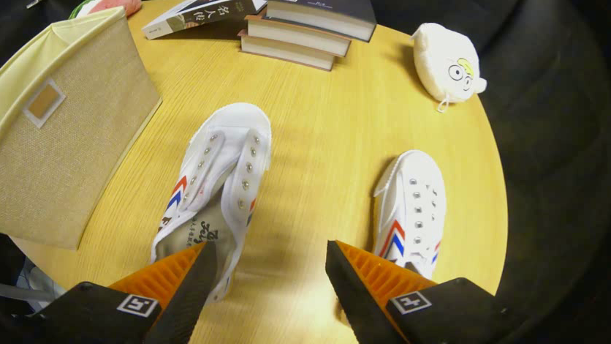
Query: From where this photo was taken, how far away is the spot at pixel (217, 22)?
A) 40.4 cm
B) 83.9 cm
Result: A
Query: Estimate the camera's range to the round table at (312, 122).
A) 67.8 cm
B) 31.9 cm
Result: B
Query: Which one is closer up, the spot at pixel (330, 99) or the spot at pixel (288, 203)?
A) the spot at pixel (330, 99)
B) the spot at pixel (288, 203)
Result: B
